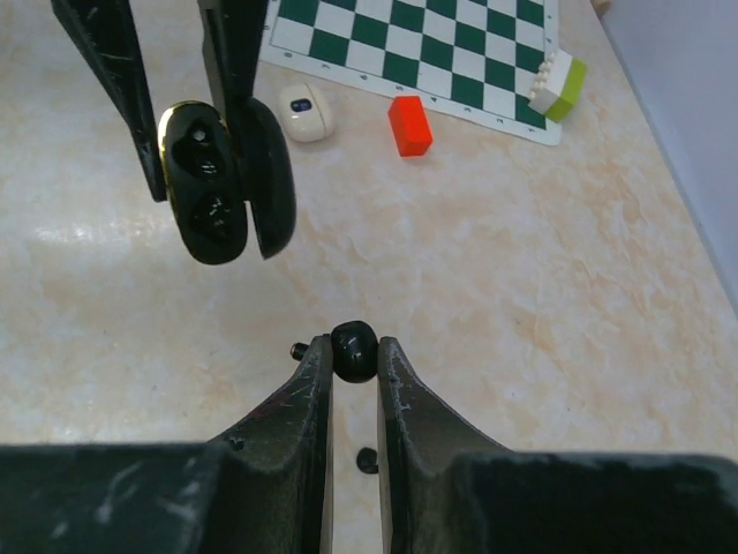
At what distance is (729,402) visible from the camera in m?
0.485

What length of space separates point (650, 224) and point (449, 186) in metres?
0.237

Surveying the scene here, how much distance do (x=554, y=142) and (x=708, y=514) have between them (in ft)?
1.814

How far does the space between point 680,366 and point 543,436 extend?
17.7 cm

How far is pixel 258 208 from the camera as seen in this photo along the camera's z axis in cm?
15.8

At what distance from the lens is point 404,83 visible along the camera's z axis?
501mm

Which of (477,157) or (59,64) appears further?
(477,157)

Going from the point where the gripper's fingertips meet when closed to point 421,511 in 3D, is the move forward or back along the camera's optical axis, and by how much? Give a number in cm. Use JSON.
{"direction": "back", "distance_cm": 9.9}

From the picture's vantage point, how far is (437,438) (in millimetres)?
77

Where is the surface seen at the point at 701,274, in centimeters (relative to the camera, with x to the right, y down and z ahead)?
(35.9, -0.3, 53.0)

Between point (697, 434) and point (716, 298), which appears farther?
point (716, 298)

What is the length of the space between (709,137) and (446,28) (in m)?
0.319

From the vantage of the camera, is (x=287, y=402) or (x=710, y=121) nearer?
(x=287, y=402)

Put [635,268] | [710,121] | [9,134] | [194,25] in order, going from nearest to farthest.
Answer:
[9,134] → [194,25] → [635,268] → [710,121]

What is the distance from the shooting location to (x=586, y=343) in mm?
461

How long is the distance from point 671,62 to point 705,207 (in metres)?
0.174

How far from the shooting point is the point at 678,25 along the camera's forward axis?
0.563 meters

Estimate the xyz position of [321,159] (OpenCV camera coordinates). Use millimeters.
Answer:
(-43, -105, 448)

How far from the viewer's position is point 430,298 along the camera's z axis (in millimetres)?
431

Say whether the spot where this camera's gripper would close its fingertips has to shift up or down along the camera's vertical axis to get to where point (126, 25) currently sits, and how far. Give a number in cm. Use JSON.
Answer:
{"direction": "up", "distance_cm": 9.1}

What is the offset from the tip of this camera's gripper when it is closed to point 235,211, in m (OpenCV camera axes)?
(-0.042, -0.043, 0.019)

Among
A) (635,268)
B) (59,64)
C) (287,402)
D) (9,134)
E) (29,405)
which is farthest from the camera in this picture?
(635,268)

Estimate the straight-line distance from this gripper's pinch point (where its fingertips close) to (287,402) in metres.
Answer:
0.056

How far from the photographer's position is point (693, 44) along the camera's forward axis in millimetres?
550

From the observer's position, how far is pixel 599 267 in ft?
1.621

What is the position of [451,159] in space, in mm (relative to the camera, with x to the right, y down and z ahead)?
(80, -114, 487)

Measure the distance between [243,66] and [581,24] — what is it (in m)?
0.597
